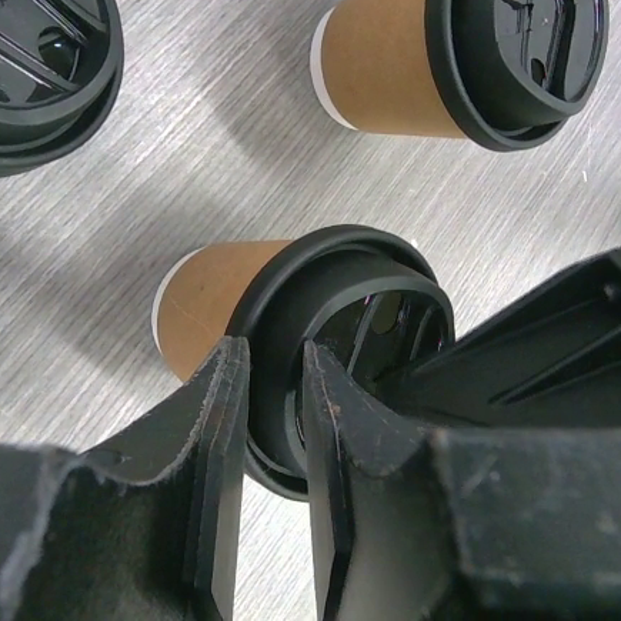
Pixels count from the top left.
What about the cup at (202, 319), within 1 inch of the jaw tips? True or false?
False.
